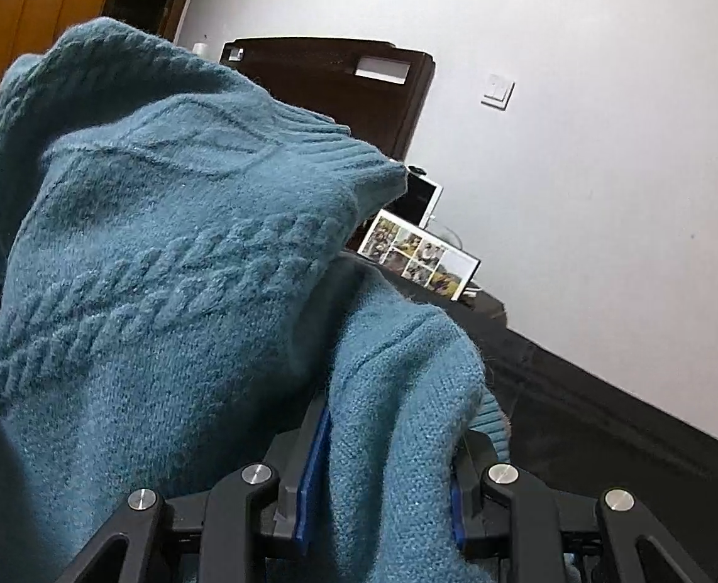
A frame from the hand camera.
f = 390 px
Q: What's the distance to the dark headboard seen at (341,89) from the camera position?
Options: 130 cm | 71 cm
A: 130 cm
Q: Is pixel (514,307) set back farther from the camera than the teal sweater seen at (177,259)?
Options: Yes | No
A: Yes
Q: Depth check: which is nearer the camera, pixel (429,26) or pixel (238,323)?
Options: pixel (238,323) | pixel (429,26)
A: pixel (238,323)
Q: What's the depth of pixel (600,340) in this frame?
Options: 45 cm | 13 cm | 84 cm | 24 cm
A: 84 cm
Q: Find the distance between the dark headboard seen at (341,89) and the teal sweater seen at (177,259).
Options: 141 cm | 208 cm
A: 141 cm
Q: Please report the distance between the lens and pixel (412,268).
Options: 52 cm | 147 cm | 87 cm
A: 87 cm
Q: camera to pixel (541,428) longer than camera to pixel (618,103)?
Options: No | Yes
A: No
